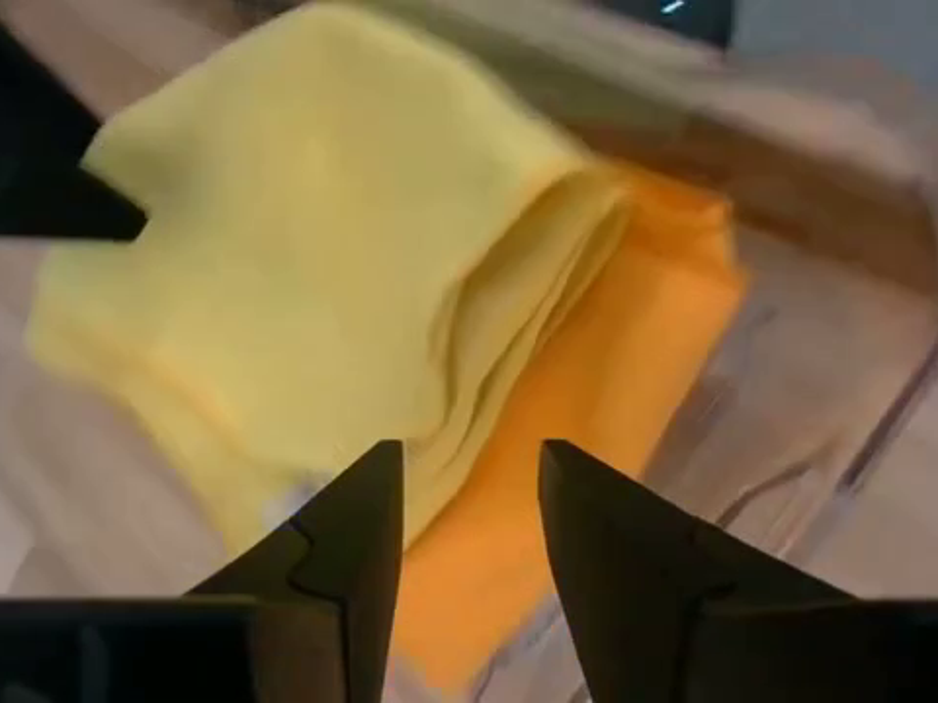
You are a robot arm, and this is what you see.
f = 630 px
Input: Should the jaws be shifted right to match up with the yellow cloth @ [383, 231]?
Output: Nope.
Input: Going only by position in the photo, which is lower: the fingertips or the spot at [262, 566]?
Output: The spot at [262, 566].
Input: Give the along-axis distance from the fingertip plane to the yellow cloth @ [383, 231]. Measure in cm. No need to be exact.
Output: Approx. 8cm.
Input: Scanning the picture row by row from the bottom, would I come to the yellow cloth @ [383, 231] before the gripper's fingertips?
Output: Nope.
